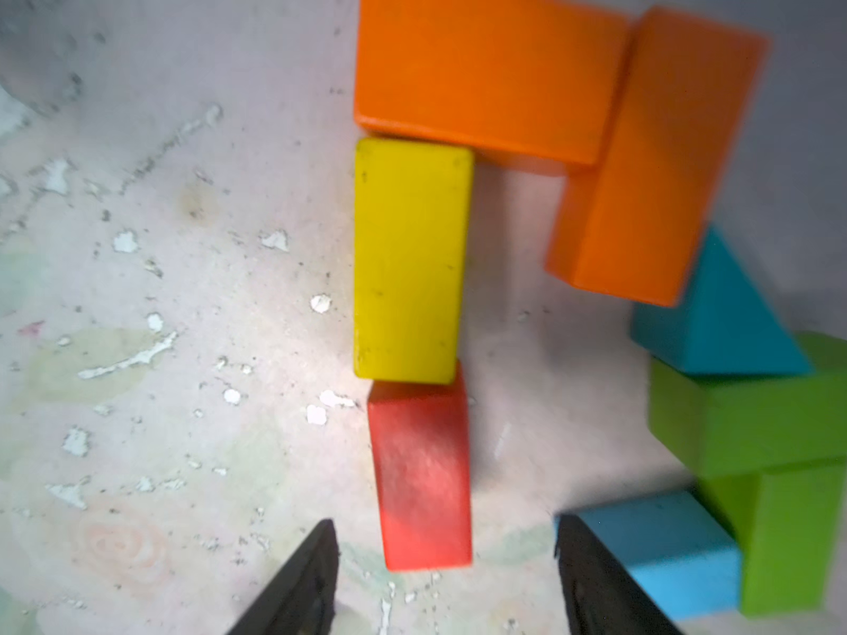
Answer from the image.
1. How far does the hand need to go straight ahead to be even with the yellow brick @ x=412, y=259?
Roughly 2.7 centimeters.
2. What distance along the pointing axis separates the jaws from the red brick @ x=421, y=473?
Roughly 1.6 centimeters.
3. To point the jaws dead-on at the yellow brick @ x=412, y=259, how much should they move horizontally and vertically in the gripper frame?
Left 0.7 centimeters and up 6.1 centimeters.
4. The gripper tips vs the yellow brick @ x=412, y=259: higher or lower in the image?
Lower.
